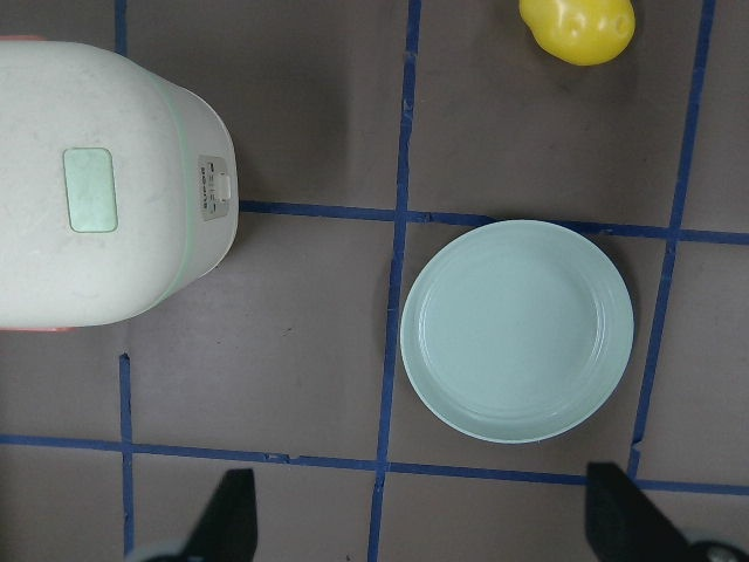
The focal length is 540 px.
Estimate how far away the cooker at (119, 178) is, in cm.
30.6
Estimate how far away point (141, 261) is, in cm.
30.5
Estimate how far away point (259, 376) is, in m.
0.506
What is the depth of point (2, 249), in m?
0.299
